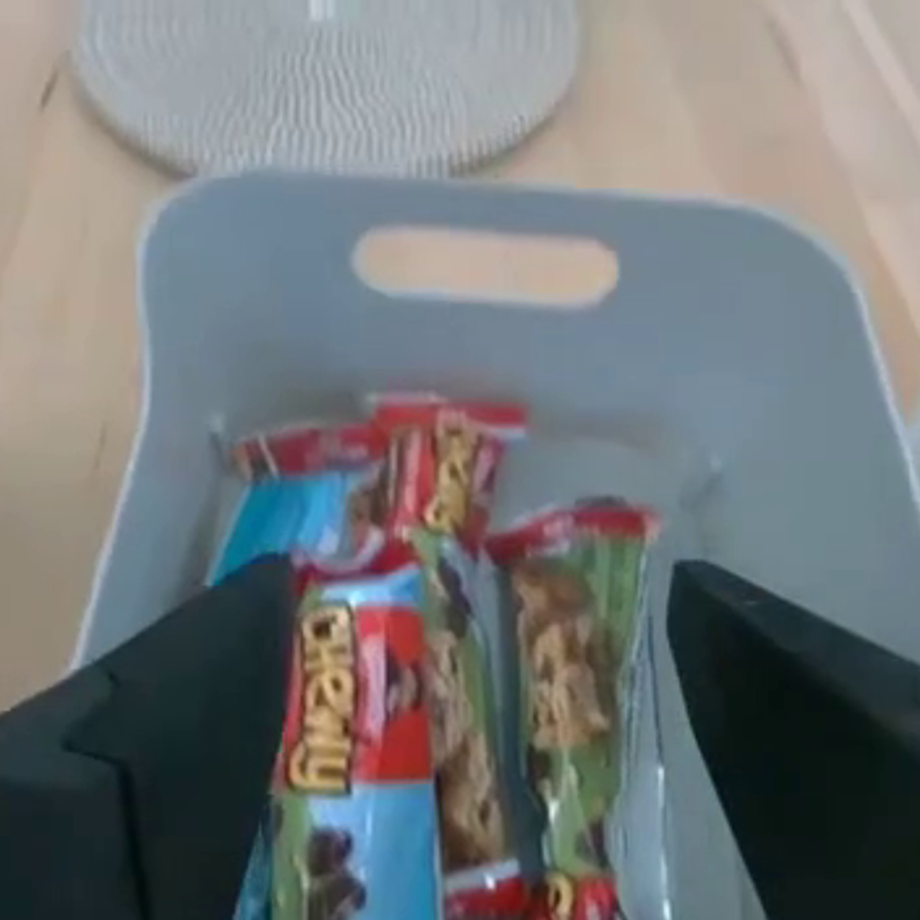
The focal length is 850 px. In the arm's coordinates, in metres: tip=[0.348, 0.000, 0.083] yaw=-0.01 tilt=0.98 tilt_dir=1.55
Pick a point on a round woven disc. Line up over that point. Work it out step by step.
Round woven disc: at (369, 87)
Going straight down, the gripper lands at: (452, 761)
Gap right in the image: about -0.023 m
Gap up in the image: about 0.242 m
Image right, in the arm's axes = (cos(yaw), sin(yaw)) = (cos(-0.01), sin(-0.01)) = (1.000, -0.010)
Image up, in the arm's axes = (-sin(yaw), cos(yaw)) = (0.010, 1.000)
Move = gap right * image right + gap up * image up = -0.023 * (1.000, -0.010) + 0.242 * (0.010, 1.000) = (-0.021, 0.242) m
Target = tip + move = (0.348, 0.000) + (-0.021, 0.242) = (0.327, 0.242) m
Distance to move = sqrt((-0.021)^2 + 0.242^2) = 0.243 m
Lined up to begin with (within 0.02 m)? 0.243 >= 0.02, so no
